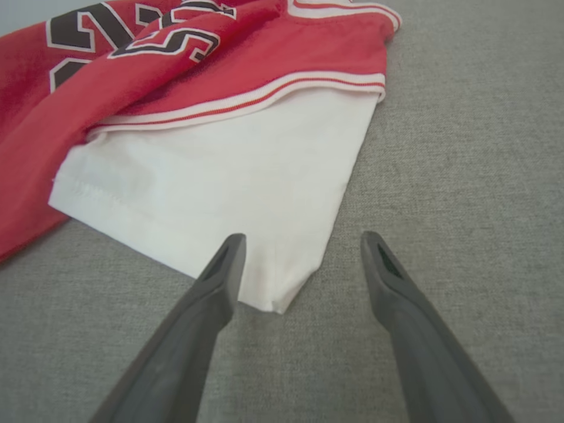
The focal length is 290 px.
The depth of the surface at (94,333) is 130 mm.
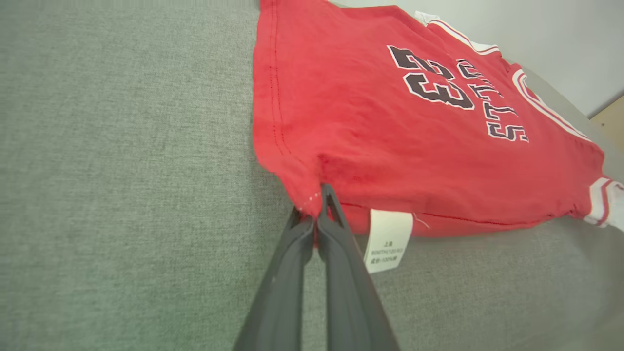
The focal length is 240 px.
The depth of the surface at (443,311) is 136 mm.
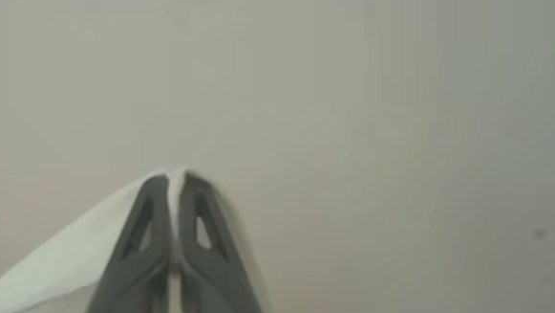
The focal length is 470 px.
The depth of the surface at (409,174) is 349 mm.
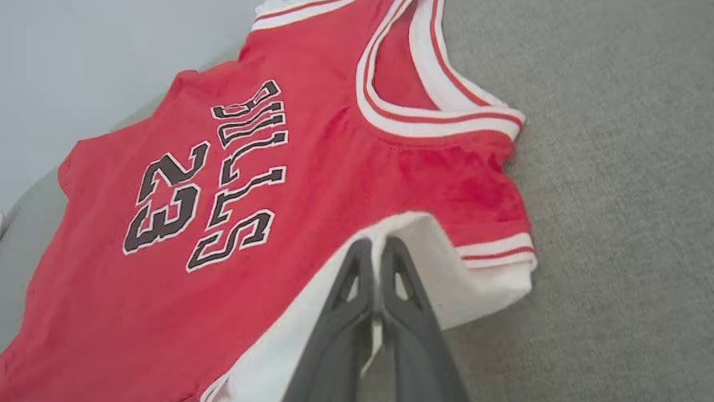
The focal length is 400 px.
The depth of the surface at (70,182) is 454 mm.
